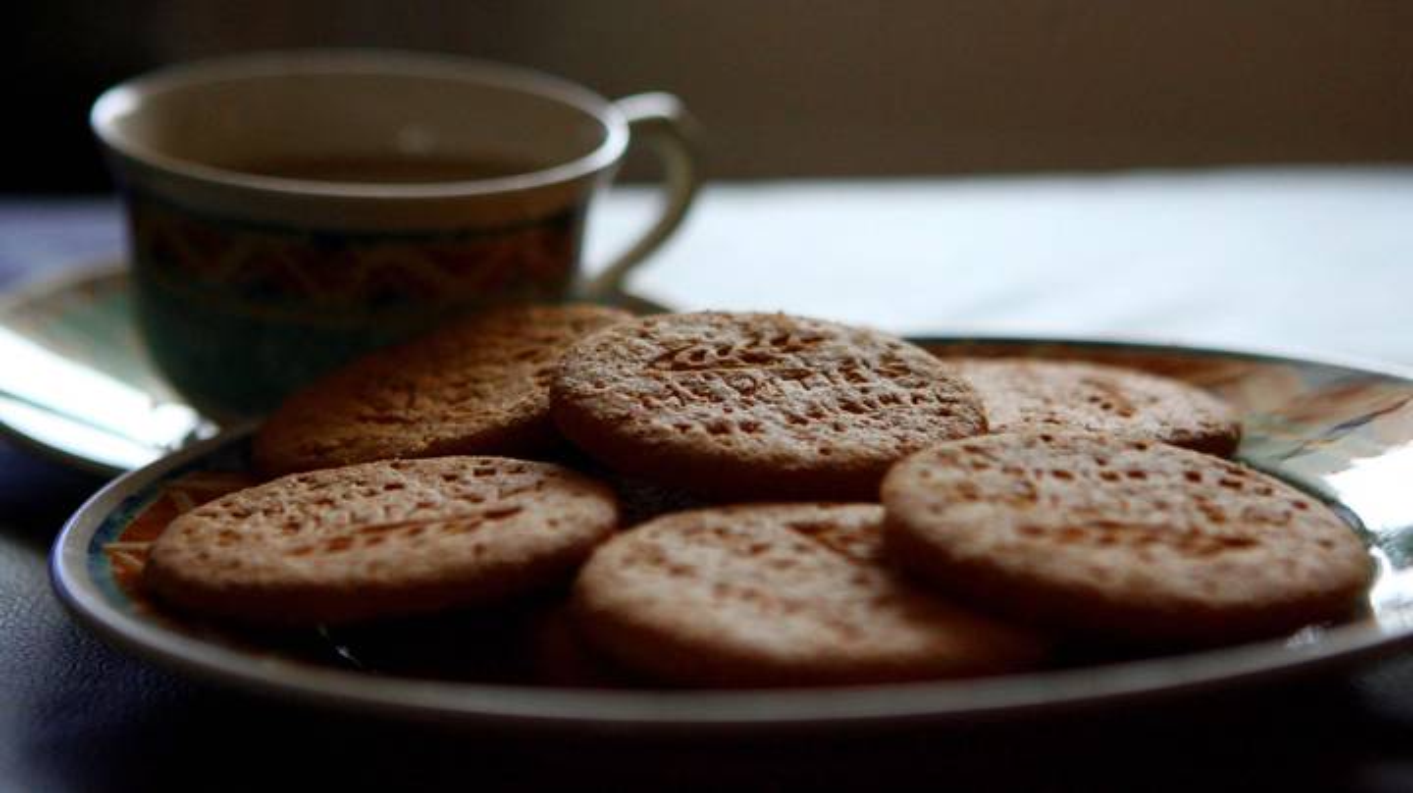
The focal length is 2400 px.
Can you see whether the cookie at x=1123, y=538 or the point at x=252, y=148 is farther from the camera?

the point at x=252, y=148

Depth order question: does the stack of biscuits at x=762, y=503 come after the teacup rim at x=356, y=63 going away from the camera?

no

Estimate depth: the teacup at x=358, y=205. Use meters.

about 0.390 m

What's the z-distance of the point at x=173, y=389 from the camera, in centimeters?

about 41.7 cm

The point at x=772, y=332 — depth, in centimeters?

about 36.3 cm

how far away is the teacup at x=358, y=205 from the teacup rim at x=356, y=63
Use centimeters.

about 9.2 cm

